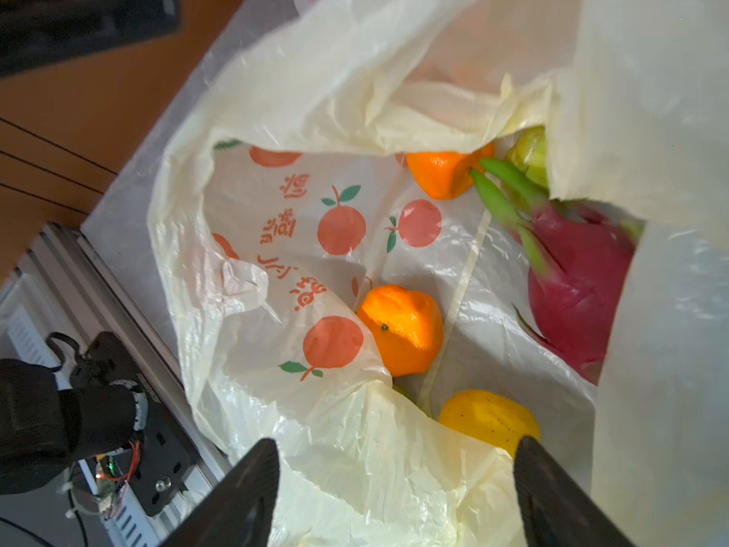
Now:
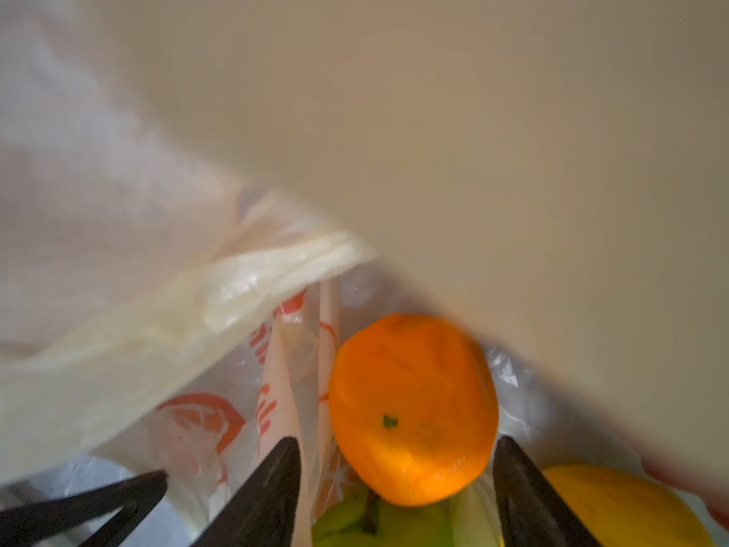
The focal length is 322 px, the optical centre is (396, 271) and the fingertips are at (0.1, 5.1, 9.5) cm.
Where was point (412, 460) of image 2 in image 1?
[393, 348]
